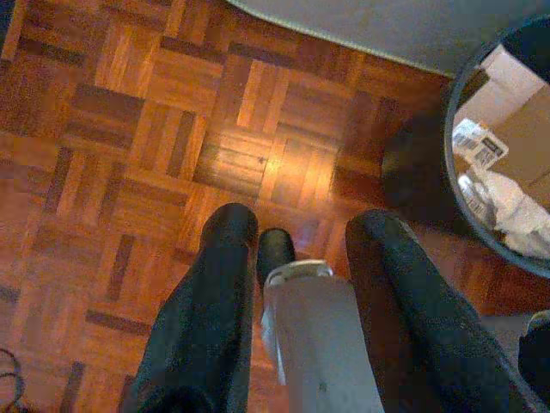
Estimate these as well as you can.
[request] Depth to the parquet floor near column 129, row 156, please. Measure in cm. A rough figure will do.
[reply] 63 cm
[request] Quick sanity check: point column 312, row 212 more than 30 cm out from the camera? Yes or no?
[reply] yes
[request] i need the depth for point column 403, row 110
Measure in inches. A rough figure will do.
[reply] 25 in
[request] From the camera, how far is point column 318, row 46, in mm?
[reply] 635 mm
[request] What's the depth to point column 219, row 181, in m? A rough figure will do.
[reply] 0.63 m
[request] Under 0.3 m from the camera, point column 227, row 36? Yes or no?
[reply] no
